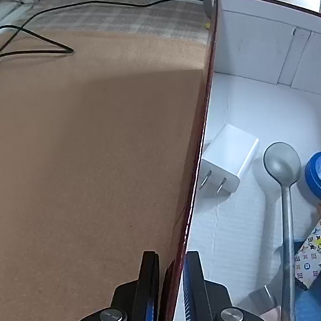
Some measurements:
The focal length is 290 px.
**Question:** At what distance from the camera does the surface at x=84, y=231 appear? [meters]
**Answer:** Estimated at 0.204 meters.

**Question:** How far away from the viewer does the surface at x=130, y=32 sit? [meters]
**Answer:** It's roughly 0.376 meters from the lens.

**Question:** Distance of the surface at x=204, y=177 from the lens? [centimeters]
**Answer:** 22.0 centimeters from the camera.

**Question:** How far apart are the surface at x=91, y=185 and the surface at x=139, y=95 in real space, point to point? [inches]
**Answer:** Looks like 4.5 inches.

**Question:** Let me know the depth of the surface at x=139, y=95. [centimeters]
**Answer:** Somewhere near 29.3 centimeters.

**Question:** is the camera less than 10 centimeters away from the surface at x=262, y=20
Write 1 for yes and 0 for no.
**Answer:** 0

